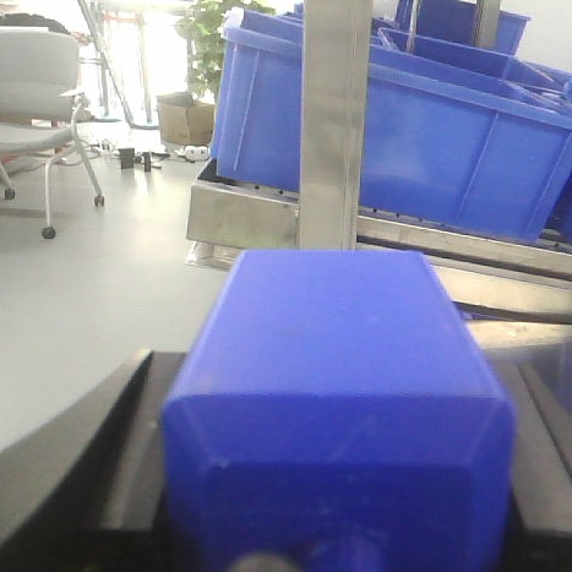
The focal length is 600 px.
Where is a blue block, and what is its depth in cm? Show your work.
Location: (337, 417)
Opposite edges: (163, 419), (513, 419)
Size in pixels = 513 - 163 = 350 px
True size ≈ 4.2 cm
Depth = focal length × true size / size in pixels = 600 × 4.2 / 350 = 7.2 cm
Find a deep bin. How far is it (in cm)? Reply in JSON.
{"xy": [446, 127], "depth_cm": 71.9}
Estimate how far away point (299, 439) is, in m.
0.07
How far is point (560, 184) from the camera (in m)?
0.77
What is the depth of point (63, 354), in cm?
182.6
